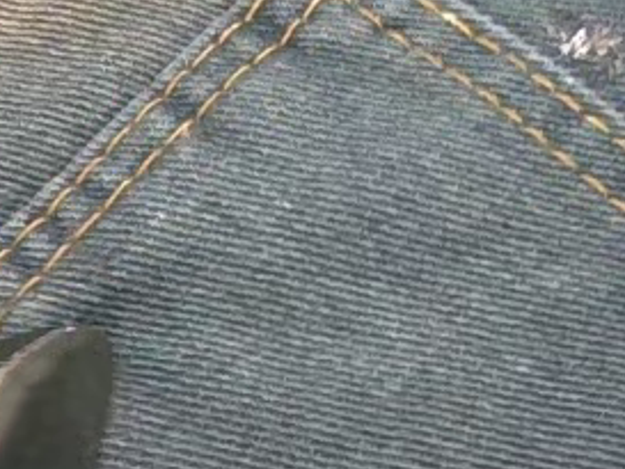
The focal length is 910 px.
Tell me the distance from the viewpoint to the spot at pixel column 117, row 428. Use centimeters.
It's roughly 10.0cm from the lens.

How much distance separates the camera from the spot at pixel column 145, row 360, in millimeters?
103mm or so.

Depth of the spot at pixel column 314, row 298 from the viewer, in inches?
Depth: 4.1in.

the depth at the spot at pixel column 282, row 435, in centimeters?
It's 9.9cm away.

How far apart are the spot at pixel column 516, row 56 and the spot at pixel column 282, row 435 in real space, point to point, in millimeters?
The distance is about 56mm.

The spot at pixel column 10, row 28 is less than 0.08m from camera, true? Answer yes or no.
No

